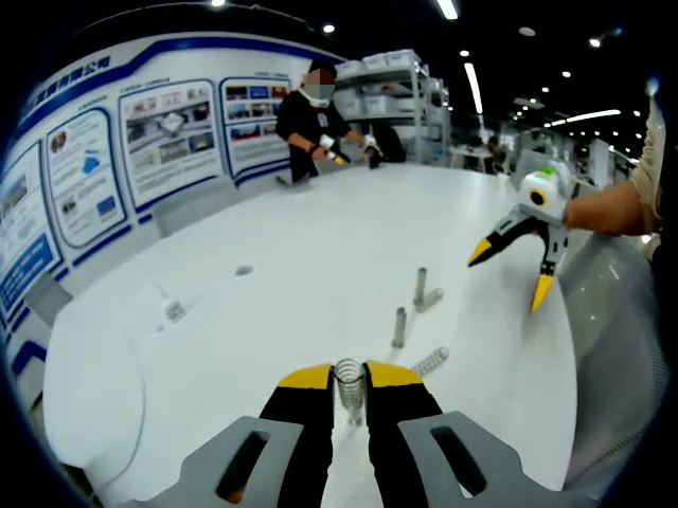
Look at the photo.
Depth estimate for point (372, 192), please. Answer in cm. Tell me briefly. 87.5 cm from the camera.
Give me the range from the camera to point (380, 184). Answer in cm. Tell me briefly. Estimated at 99.0 cm.
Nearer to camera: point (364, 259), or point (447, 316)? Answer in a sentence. Point (447, 316) is closer to the camera.
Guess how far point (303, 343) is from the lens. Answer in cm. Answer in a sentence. I'd say 26.7 cm.
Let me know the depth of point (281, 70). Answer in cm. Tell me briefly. 186.7 cm or so.
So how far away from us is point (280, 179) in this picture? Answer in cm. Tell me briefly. About 100.8 cm from the camera.
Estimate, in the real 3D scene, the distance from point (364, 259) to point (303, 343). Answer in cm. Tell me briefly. Estimated: 21.4 cm.
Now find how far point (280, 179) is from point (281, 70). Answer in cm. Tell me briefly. roughly 206.1 cm
